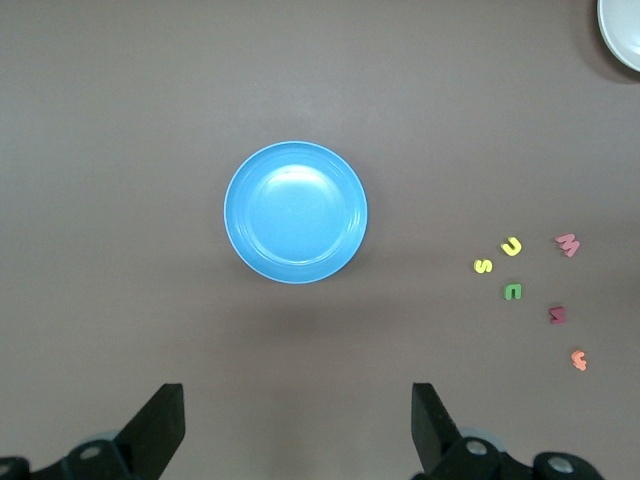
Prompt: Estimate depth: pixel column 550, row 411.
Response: 62.2 centimetres

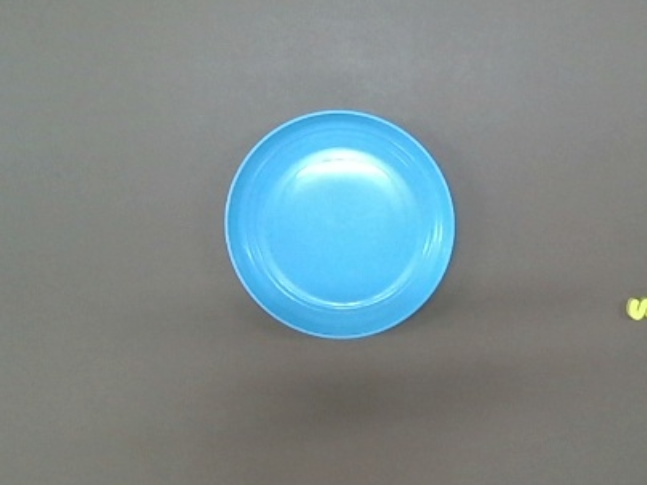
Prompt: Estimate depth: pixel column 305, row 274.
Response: 56.5 centimetres

